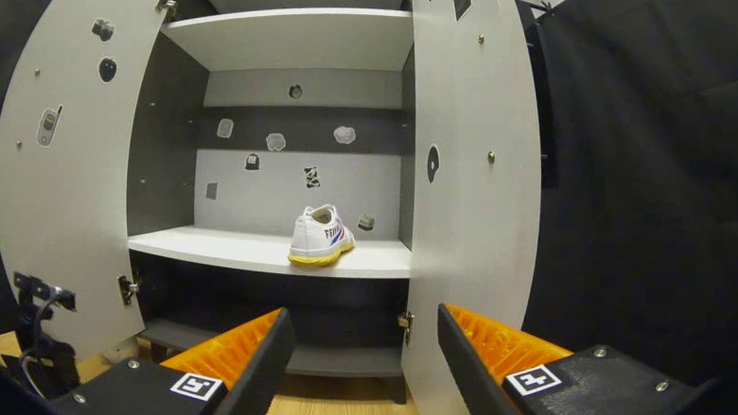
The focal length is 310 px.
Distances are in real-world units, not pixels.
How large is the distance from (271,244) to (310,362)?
26.1 cm

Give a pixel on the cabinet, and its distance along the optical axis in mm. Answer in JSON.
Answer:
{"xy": [302, 38], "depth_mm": 485}

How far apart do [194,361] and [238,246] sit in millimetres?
452

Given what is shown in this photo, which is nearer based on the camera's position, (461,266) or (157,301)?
(461,266)

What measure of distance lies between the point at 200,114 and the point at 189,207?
0.259 meters

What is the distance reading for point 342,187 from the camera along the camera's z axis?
68.2 cm

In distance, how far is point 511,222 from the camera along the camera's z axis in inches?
6.54

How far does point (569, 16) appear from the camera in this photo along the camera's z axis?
73.2 centimetres

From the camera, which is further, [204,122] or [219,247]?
[204,122]

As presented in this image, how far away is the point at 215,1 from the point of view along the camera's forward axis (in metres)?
0.487

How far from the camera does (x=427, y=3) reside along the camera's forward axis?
311mm

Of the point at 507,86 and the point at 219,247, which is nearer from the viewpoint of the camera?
the point at 507,86

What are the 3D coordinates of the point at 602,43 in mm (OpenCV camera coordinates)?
(799, -578, 633)

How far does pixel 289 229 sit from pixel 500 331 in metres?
0.615

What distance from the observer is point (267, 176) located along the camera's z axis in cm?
66.8

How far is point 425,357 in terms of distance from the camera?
0.312m

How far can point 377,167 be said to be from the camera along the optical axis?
2.240 feet

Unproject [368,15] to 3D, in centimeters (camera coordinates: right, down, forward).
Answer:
(0.2, -35.9, 40.7)
